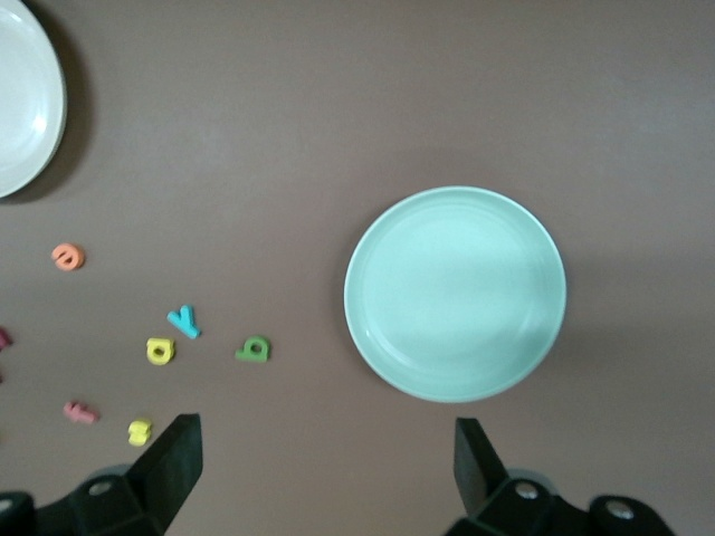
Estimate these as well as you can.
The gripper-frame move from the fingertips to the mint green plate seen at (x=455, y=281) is 103 mm to the right, 20 mm up and 248 mm forward.
